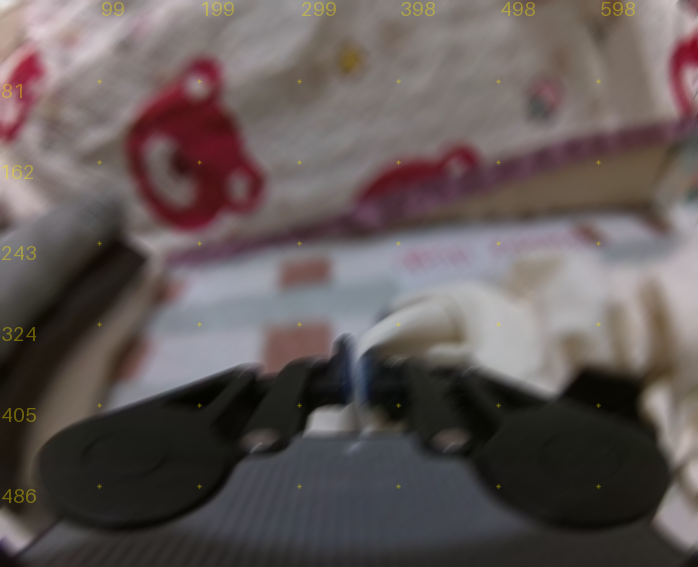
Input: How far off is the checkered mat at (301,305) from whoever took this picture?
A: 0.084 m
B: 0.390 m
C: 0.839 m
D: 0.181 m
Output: B
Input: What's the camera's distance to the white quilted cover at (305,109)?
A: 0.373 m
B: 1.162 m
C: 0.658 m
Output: A
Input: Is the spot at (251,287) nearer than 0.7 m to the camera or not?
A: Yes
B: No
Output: A
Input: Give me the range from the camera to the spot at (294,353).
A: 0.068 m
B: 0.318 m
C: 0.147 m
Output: B
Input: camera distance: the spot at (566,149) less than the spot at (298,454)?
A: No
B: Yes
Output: A
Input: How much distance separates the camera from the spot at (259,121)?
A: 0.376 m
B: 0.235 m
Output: A
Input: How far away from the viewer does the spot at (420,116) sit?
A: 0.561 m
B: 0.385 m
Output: B
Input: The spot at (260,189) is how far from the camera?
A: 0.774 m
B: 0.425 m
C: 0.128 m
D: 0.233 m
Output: B
